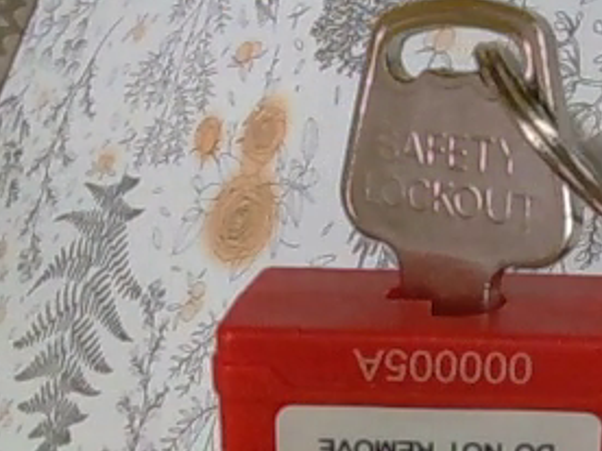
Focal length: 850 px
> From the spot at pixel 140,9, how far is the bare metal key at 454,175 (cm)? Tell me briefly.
Around 46.5cm, point to point.
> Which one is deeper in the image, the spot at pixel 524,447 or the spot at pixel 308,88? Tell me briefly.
The spot at pixel 308,88, it's more distant.
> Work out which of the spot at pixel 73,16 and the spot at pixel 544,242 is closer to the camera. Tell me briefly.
Looks like the spot at pixel 544,242.
